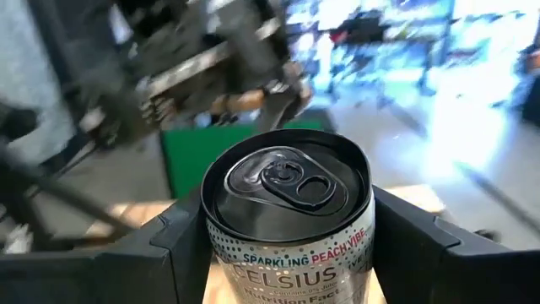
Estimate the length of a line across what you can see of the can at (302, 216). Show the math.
Physical span ~ 4.7 cm
Edges: (207, 216), (374, 216)
Apparent span = 374 - 207 = 167 px
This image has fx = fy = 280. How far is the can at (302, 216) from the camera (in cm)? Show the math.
Distance from the camera = focal length * physical span / apparent span = 280 * 4.7 / 167 = 7.9 cm
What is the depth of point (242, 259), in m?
0.075
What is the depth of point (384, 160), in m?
2.417
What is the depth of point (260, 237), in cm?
7.3
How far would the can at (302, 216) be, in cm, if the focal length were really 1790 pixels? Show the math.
Distance from the camera = focal length * physical span / apparent span = 1790 * 4.7 / 167 = 50.4 cm
